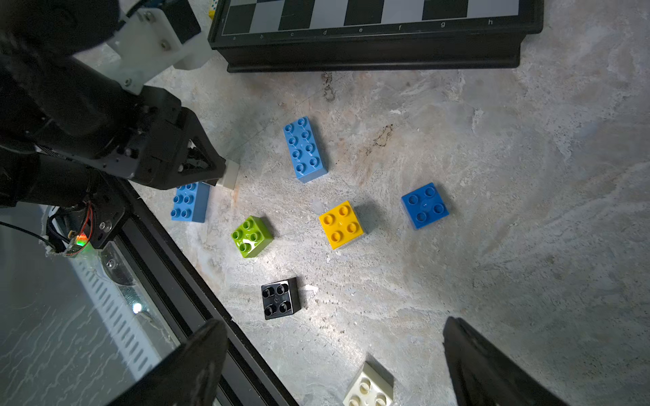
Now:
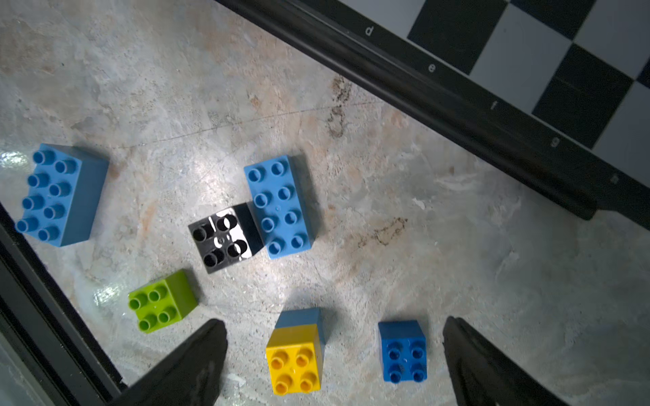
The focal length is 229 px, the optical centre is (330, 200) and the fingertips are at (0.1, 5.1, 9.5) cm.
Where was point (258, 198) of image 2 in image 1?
[290, 141]
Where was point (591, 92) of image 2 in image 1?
out of view
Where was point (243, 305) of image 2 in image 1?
[302, 226]
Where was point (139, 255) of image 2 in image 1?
[233, 219]
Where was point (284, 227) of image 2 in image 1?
[305, 154]
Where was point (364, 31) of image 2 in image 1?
[323, 33]
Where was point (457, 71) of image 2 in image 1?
[374, 24]
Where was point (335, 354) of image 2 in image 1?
[378, 239]
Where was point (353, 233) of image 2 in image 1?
[360, 148]
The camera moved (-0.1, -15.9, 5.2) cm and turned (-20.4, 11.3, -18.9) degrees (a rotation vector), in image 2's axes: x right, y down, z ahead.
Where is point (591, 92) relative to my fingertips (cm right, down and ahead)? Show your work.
In image 1: out of view, so can't triangulate
Estimated depth: about 12.7 cm
Right of the camera: about 14.5 cm
Down from the camera: about -5.6 cm
From the fingertips = (right, down, depth) - fingertips = (14.5, -5.6, 12.7) - (0.1, 5.1, 9.5) = (14.4, -10.7, 3.2) cm
Between the fingers? no
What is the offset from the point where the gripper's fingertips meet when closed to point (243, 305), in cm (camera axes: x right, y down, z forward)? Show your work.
In image 1: (302, 226)
Lens distortion: small
With the camera's turn undone = (302, 226) rotated by (20.4, -11.3, 18.9) degrees = (260, 124)
Disparity in y = 124 - 305 = -181 px
Pixels from centre = 124 - 200 = -76 px
Depth = (focal length * move down - pixels from centre * move ahead) / disparity = (229 * (-15.9) - (-76) * 5.2) / (-181) = (-3641.1 - (-395.2)) / (-181) = -3245.9 / (-181) = 17.9 cm
Right of the camera: about -6.9 cm
Down from the camera: about 7.7 cm
From the fingertips = (right, down, depth) - fingertips = (-6.9, 7.7, 17.9) - (0.1, 5.1, 9.5) = (-7.0, 2.6, 8.4) cm
Between the fingers? no
